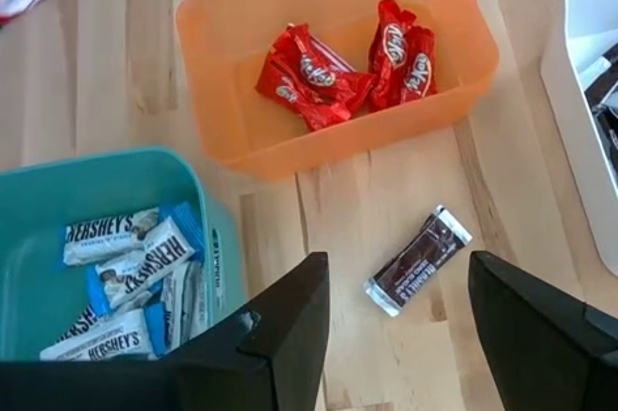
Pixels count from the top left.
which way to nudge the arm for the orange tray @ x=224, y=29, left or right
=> Relative to the end effector, the orange tray @ x=224, y=29 falls on the left.
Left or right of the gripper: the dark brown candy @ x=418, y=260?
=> Relative to the end effector, the dark brown candy @ x=418, y=260 falls on the right.
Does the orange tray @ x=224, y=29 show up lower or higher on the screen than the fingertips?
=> In the frame, the orange tray @ x=224, y=29 appears higher than the fingertips.
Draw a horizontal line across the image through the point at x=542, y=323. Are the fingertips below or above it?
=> The fingertips appear above the point at x=542, y=323 in the image.
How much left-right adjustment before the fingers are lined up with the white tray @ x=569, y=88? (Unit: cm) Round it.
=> To be in line with the white tray @ x=569, y=88, the fingertips should slide 11 centimetres right.
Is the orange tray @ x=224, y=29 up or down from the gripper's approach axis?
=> For pointing at the orange tray @ x=224, y=29, the required vertical shift in the gripper frame is up.
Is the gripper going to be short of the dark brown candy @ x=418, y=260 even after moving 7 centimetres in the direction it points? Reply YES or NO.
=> YES
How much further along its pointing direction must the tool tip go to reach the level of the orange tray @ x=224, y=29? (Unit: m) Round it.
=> Along where the gripper points, the separation between its tips and the orange tray @ x=224, y=29 is 0.23 metres.
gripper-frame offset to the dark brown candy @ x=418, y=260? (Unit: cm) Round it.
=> The hand-frame displacement from the fingertips to the dark brown candy @ x=418, y=260 is 2 centimetres right, 8 centimetres down and 15 centimetres forward.
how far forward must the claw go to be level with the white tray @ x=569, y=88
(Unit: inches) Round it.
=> In the pointing direction, the distance still to close between the jaws and the white tray @ x=569, y=88 is 7 inches.
